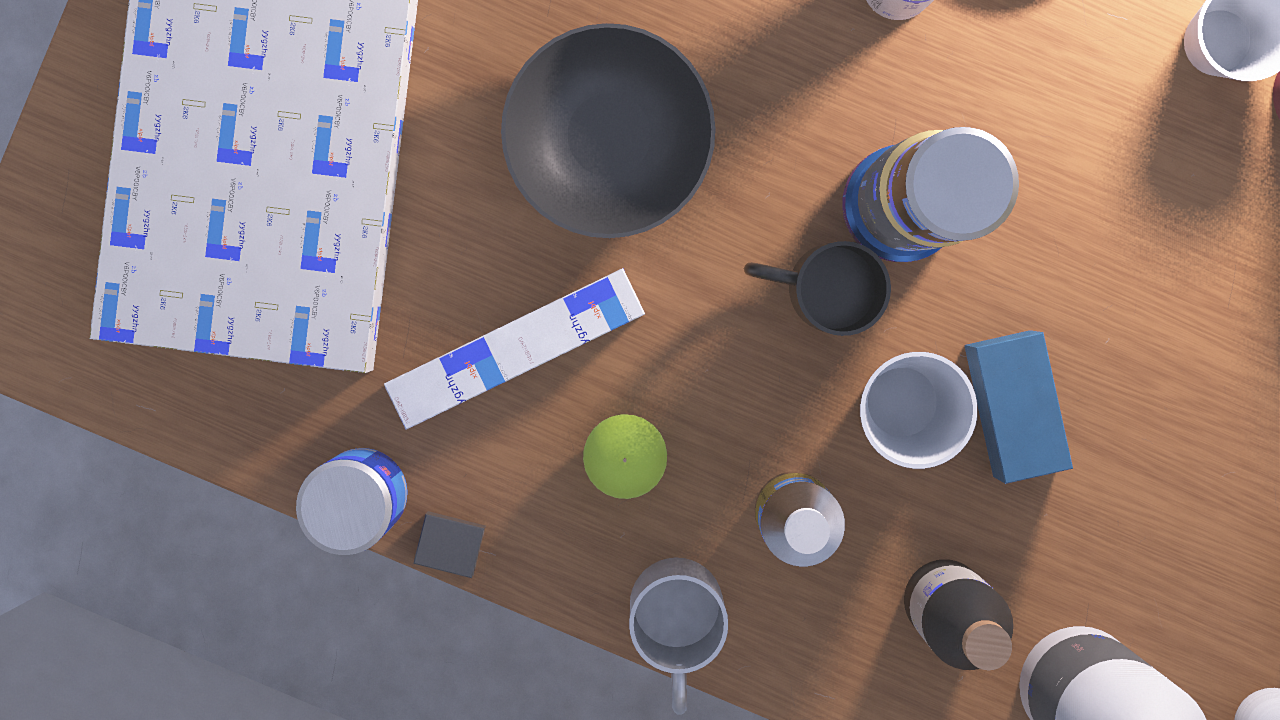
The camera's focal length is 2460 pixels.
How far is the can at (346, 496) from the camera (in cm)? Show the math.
Real span ≈ 6.5 cm
Endpoints: (317, 467), (384, 533)
Apparent span = √((384 - 317)² + (533 - 467)²) = 94 px
Distance from the camera = focal length × real span / apparent span = 2460 × 6.5 / 94 = 170.1 cm
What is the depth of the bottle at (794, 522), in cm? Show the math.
Real span ≈ 5.7 cm
Endpoints: (769, 548), (827, 490)
Apparent span = √((827 - 769)² + (548 - 490)²) = 82 px
Distance from the camera = focal length × real span / apparent span = 2460 × 5.7 / 82 = 171.0 cm
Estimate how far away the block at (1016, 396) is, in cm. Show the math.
Real span ≈ 10.3 cm
Endpoints: (1003, 336), (1034, 476)
Apparent span = √((1034 - 1003)² + (476 - 336)²) = 143 px
Distance from the camera = focal length × real span / apparent span = 2460 × 10.3 / 143 = 177.2 cm
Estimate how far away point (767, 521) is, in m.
1.70
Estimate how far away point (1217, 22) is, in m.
1.80
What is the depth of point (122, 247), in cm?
175.1
